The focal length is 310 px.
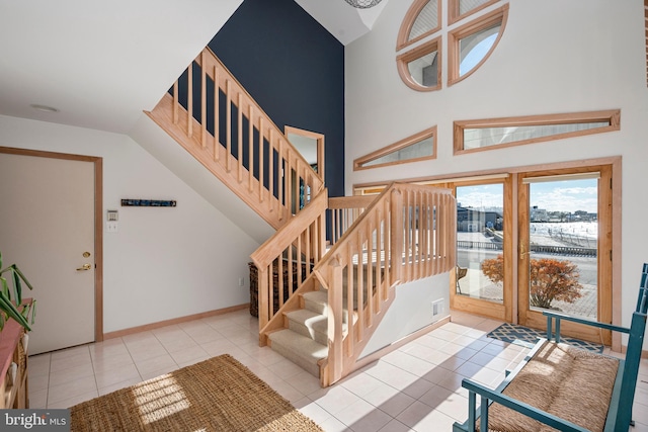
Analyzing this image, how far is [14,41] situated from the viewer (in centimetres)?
182

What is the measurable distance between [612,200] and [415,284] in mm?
2249

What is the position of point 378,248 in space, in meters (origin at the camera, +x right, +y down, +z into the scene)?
(0.53, 0.32, 3.01)

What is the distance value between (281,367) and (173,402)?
3.15 ft

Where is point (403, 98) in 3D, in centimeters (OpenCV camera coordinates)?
(132, -196, 513)

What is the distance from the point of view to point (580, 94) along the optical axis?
11.2ft

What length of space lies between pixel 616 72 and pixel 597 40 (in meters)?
0.41

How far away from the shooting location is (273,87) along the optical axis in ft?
17.3

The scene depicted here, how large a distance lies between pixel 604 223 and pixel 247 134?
4790 millimetres

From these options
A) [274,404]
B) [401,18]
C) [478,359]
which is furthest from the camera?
[401,18]

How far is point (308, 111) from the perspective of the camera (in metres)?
5.71

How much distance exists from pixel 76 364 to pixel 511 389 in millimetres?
3853

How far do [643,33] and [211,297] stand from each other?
19.3 ft

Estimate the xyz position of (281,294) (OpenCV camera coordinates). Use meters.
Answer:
(-0.50, 0.95, 3.69)

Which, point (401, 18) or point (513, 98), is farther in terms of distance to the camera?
point (401, 18)

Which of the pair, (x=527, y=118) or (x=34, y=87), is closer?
(x=34, y=87)

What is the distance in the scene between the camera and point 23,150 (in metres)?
3.25

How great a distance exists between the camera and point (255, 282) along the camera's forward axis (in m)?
4.41

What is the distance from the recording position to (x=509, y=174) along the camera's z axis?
3.99 metres

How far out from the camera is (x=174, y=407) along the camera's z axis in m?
2.38

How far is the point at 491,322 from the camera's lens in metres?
4.18

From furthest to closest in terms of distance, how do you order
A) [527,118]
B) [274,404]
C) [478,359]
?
[527,118], [478,359], [274,404]

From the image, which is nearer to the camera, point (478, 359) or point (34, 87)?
point (34, 87)
